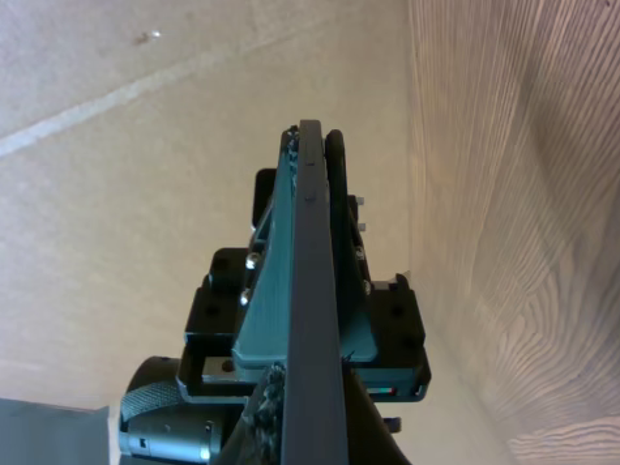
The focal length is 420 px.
depth at the spot at pixel (487, 375): 71.0 centimetres
depth at the spot at pixel (573, 438): 48.4 centimetres
depth at the spot at pixel (492, 355): 63.6 centimetres
depth at the spot at pixel (577, 368): 39.9 centimetres
depth at the spot at pixel (219, 200): 53.7 centimetres
depth at the spot at pixel (439, 432): 87.2 centimetres
